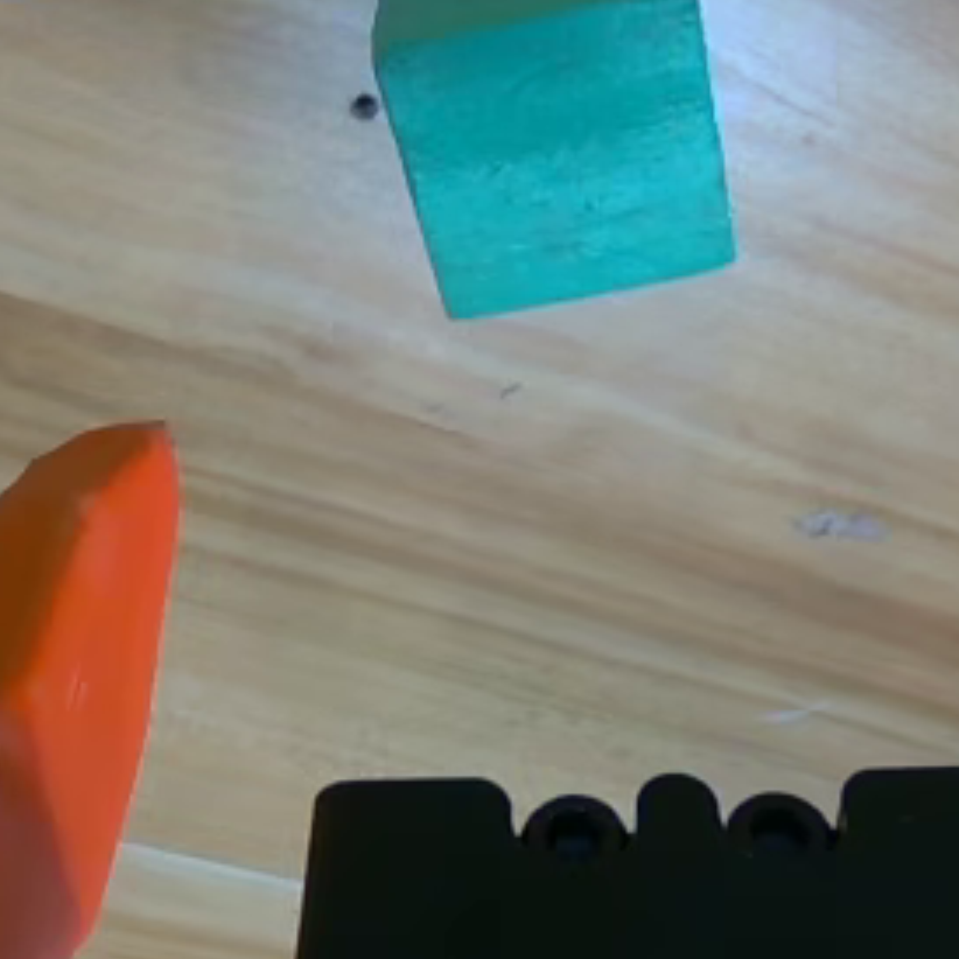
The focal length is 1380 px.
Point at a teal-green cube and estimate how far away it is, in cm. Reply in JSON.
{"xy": [544, 68], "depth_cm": 16.8}
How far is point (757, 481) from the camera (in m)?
0.259
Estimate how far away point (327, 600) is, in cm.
27.5
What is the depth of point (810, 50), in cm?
21.0
